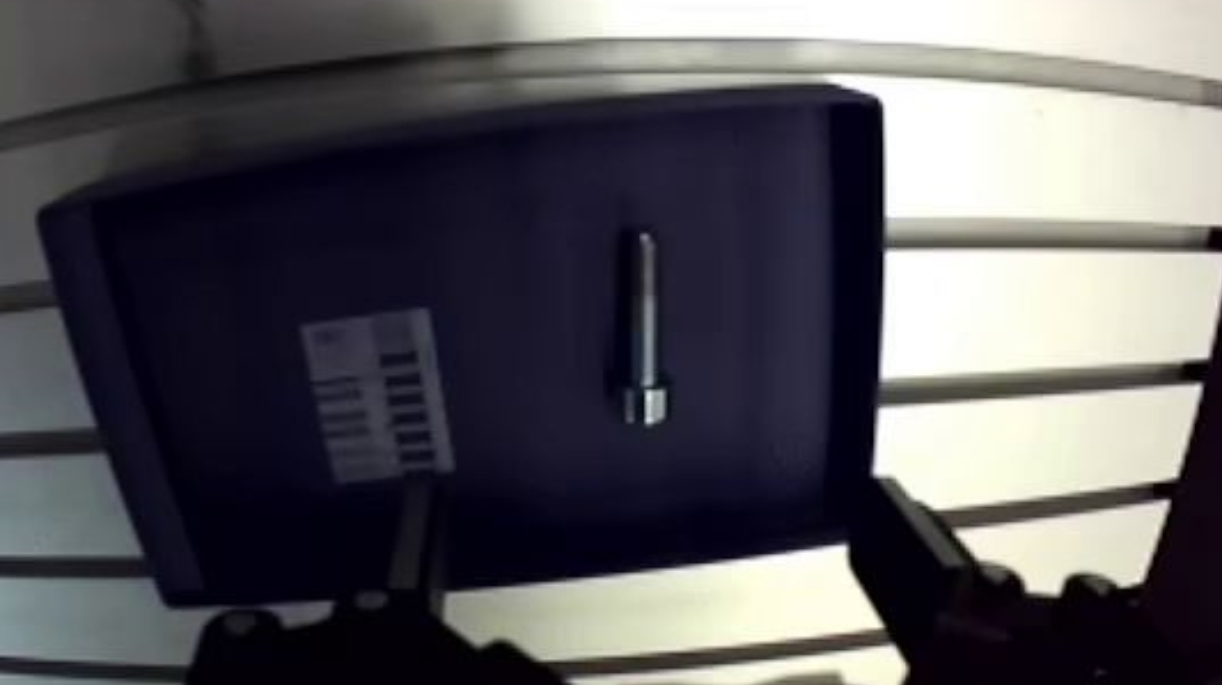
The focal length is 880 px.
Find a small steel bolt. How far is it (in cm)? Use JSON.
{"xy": [638, 328], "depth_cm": 22.6}
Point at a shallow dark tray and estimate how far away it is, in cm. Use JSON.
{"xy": [445, 159], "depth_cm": 21.6}
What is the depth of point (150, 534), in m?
0.24
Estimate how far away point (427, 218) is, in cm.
22.3
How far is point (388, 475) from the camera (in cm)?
25.5
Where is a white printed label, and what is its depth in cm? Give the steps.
Position in the image: (381, 395)
Endpoints: (317, 408), (441, 388)
Span in pixels = √((441 - 317)² + (408 - 388)²) = 126 px
Real span ≈ 3.6 cm
Distance = focal length · real span / span in pixels = 880 · 3.6 / 126 = 25.1 cm
